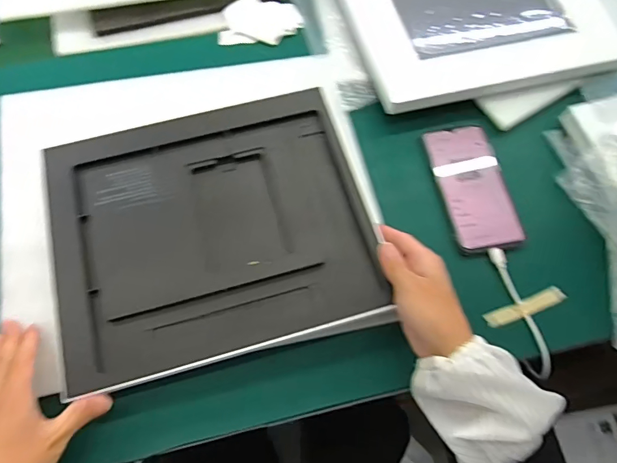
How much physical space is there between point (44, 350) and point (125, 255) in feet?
0.339

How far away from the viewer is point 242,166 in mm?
446

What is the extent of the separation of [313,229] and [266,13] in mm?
303

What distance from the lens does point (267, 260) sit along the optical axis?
16.10 inches

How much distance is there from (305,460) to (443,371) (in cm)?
39.6

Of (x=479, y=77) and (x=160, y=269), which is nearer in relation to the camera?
(x=160, y=269)

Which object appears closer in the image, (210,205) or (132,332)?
(132,332)

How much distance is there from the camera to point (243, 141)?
17.76 inches

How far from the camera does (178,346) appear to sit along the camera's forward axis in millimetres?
381

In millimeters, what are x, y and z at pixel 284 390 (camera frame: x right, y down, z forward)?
(-22, 146, 402)

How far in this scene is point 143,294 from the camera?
391mm

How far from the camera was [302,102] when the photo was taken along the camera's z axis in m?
0.473

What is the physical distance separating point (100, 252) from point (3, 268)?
9.7 cm

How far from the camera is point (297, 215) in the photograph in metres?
0.430

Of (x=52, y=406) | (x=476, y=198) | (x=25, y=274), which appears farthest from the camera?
(x=476, y=198)

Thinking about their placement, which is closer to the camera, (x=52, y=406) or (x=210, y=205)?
(x=52, y=406)

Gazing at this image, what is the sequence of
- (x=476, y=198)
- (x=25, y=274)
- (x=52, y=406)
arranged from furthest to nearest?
1. (x=476, y=198)
2. (x=25, y=274)
3. (x=52, y=406)

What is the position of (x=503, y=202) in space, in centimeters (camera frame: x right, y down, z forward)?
(20.4, -3.0, 47.5)

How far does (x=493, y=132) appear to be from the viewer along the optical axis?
0.529 meters

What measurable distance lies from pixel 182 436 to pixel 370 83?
1.371 ft

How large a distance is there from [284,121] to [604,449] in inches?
30.20

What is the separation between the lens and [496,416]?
1.048 feet

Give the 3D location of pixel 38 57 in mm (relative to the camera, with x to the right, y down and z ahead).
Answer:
(-323, -208, 517)
